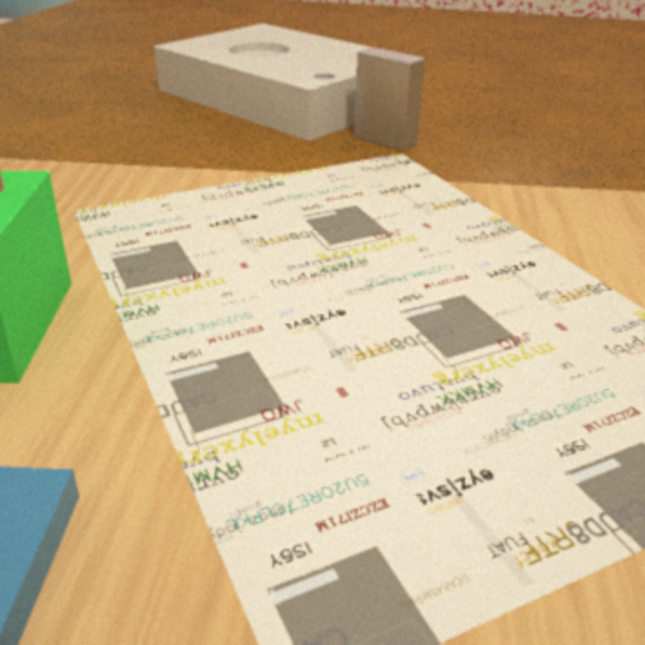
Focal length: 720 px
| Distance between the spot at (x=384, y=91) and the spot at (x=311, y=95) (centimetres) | 4.8 cm |
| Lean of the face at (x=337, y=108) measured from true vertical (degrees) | 0 degrees |
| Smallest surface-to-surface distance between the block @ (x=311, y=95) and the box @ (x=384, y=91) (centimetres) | 1.7 cm |
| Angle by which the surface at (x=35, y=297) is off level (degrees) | 90 degrees |
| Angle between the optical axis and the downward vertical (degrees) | 56 degrees |
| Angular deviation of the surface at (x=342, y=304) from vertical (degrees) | 90 degrees |
